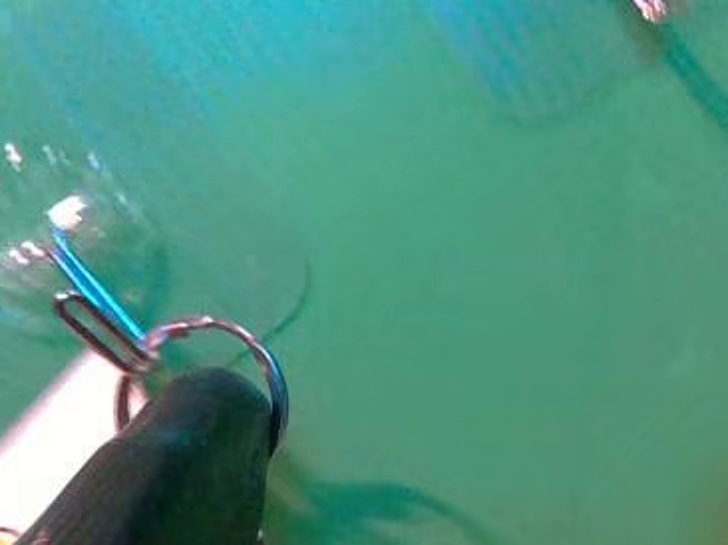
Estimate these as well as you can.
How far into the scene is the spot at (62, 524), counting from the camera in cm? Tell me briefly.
I'd say 6.9cm.

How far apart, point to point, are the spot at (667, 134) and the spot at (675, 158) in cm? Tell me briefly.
They're about 0.4cm apart.

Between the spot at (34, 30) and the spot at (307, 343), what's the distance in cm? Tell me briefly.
They're about 5.8cm apart.

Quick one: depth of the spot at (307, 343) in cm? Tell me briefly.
It's roughly 12.8cm from the lens.

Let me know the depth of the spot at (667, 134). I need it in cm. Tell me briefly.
It's 12.4cm away.

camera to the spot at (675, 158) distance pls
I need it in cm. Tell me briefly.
It's about 12.5cm away.

